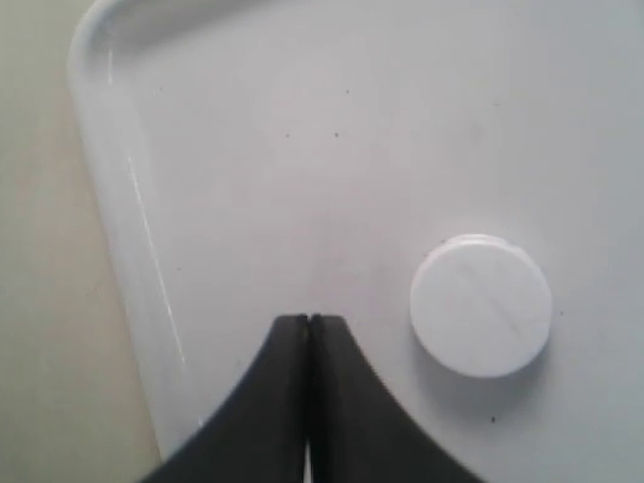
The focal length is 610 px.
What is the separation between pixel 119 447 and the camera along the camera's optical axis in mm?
218

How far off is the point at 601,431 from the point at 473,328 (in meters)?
0.047

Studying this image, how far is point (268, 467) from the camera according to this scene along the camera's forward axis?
0.230 feet

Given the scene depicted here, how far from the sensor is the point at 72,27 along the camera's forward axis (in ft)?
0.692

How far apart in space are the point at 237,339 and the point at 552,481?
0.104 meters

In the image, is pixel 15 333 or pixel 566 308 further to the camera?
pixel 15 333

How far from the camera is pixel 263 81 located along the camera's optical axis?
0.197 metres

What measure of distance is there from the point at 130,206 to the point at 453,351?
116 mm

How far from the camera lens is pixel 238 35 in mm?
198

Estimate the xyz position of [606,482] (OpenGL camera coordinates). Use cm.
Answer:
(8.1, -6.8, -18.3)

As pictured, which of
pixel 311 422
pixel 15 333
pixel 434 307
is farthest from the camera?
pixel 15 333

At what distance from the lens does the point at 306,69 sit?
0.194 metres

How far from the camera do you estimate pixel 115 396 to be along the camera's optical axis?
0.217m

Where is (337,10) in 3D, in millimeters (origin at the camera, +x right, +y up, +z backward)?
(5, 74, -191)

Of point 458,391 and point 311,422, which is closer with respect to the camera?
point 311,422

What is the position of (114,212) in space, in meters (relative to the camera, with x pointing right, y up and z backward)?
(-0.071, 0.010, -0.208)

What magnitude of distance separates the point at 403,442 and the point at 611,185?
0.427ft

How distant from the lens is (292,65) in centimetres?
19.5

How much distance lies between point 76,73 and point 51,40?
0.80 inches

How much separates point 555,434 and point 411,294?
58 millimetres

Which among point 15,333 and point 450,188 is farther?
point 15,333

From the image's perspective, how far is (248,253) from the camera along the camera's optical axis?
20.2cm

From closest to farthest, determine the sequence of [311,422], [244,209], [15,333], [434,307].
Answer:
[311,422] < [434,307] < [244,209] < [15,333]
